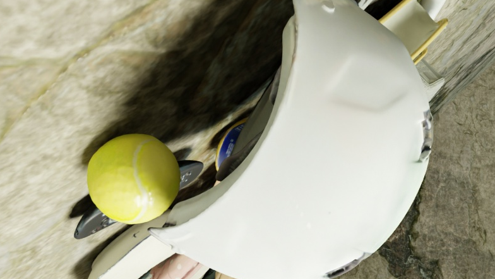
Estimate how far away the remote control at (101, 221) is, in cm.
52.7
